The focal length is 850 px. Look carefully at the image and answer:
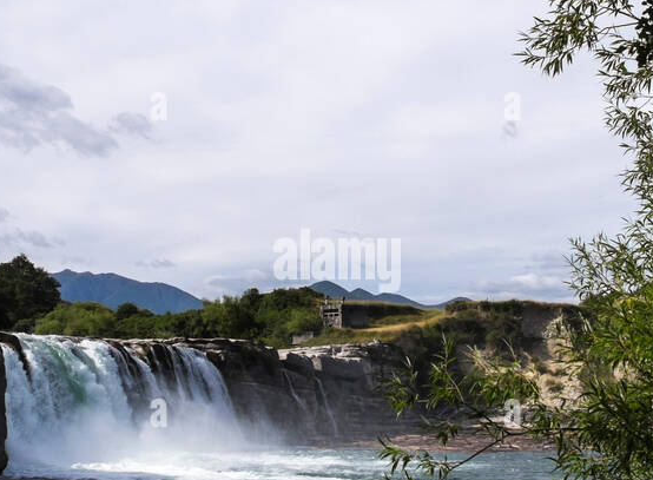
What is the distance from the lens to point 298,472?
129ft

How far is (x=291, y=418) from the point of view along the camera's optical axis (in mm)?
55983

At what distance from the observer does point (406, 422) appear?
66.1 metres

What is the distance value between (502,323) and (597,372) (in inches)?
2775

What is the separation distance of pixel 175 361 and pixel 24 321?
31.6 m

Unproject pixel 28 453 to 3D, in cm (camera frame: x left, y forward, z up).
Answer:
(1311, 3674, -943)

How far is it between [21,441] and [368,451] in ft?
75.4

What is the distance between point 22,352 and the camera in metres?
37.8

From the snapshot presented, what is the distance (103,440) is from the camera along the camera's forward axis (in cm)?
3986

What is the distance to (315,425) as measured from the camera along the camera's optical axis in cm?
5838

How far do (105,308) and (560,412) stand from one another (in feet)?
247

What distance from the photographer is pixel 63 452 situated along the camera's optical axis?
1489 inches

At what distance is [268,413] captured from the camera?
177 ft

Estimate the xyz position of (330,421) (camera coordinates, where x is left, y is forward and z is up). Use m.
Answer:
(-0.28, 59.84, -13.09)

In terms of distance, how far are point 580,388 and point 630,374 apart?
37cm

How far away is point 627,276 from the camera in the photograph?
6.40 m

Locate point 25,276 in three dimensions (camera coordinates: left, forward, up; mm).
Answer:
(28071, 79296, -3564)
